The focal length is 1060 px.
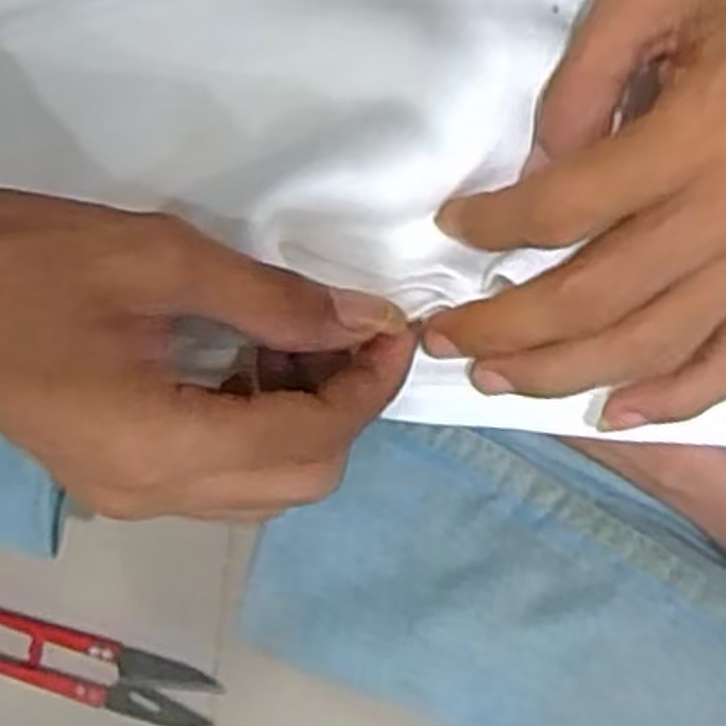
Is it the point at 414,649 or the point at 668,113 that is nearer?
the point at 668,113

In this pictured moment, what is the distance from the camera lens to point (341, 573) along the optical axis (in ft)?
1.089

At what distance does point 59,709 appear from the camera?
1.244ft

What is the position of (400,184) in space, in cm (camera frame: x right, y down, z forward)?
(1.0, -4.7, 27.7)

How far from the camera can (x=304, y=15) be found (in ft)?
0.965

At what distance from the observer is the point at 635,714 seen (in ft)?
0.973

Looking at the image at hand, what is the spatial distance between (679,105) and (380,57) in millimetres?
85

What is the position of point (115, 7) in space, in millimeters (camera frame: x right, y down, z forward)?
(-70, -100, 299)

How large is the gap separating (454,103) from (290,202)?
5.1cm

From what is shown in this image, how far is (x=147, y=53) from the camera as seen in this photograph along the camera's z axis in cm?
29.8

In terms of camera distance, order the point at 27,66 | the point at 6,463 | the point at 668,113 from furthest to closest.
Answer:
the point at 6,463 → the point at 27,66 → the point at 668,113

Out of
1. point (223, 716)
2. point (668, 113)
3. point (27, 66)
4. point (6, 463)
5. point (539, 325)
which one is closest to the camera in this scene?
point (668, 113)

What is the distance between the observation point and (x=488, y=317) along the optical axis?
10.69 inches

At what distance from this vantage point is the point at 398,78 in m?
0.283

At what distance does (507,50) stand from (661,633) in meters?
0.166

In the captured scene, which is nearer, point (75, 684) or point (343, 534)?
point (343, 534)

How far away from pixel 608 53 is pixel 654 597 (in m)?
0.150

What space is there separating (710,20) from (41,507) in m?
0.235

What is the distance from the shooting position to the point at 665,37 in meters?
0.262

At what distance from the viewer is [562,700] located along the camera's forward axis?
0.308 m

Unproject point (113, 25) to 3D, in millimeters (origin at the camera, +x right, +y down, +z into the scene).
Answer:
(-70, -95, 299)

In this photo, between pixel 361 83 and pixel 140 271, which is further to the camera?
pixel 361 83

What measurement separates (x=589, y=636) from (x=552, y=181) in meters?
0.131
